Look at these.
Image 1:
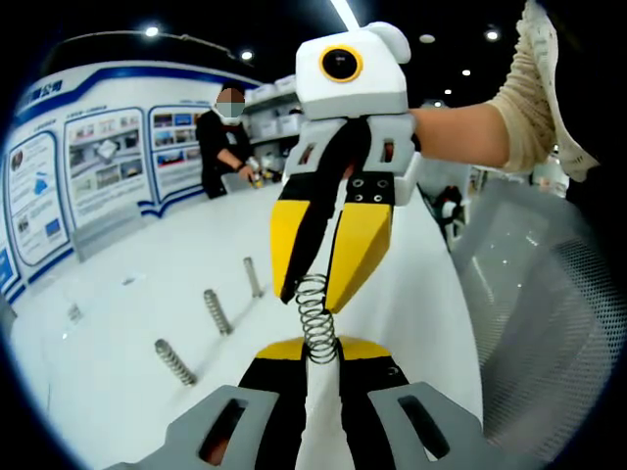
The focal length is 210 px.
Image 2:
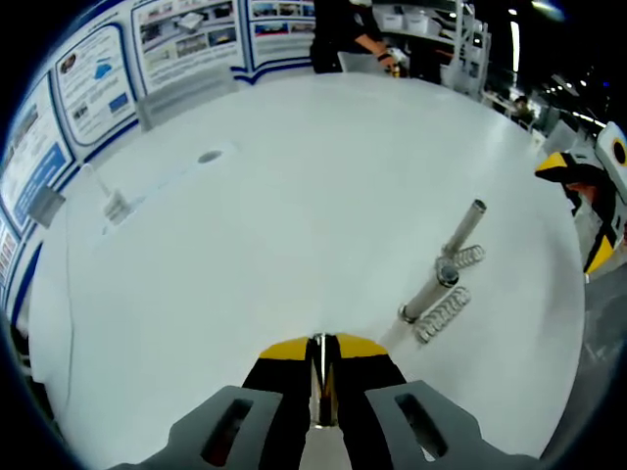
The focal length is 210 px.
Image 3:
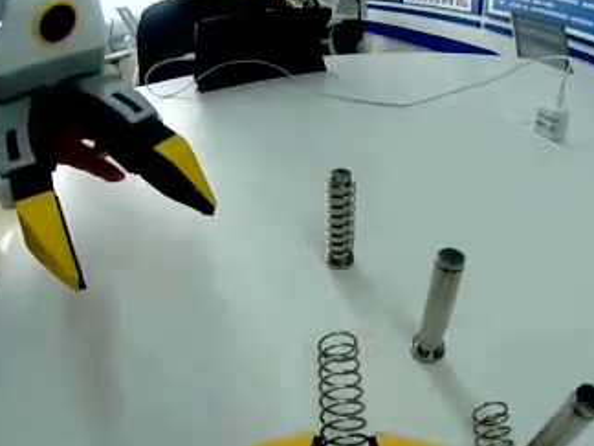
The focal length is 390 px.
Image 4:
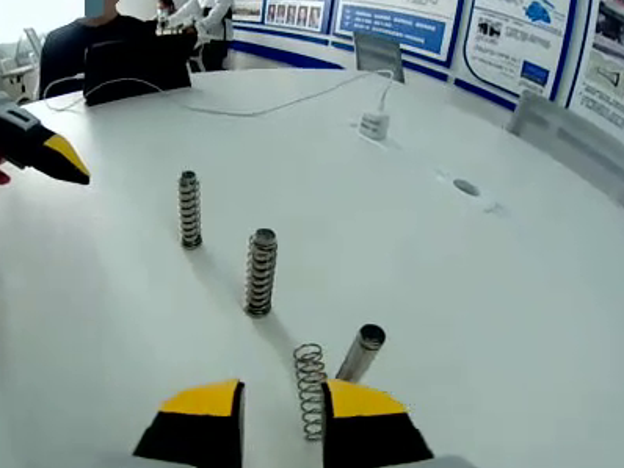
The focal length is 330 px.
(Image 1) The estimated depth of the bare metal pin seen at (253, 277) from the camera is 0.25 m.
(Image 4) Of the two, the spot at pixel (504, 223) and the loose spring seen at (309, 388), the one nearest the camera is the loose spring seen at (309, 388).
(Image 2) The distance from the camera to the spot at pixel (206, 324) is 0.13 m.
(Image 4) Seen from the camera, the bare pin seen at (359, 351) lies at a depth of 0.12 m.
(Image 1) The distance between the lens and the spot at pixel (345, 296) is 0.08 m.
